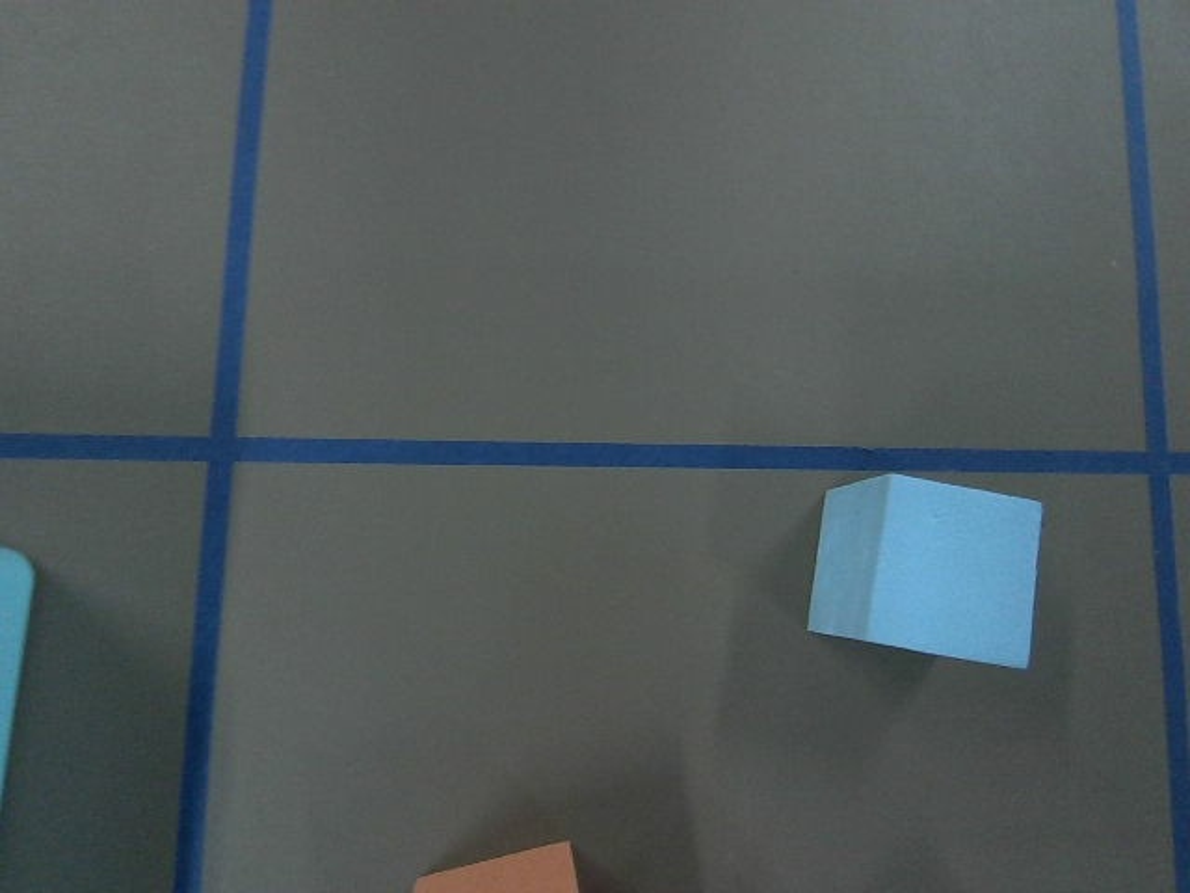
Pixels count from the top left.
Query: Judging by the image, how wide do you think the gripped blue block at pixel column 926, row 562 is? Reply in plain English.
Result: About 3.1 inches, judging by the image.
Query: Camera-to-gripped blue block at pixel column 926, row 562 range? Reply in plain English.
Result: Roughly 12.1 inches from the viewpoint.
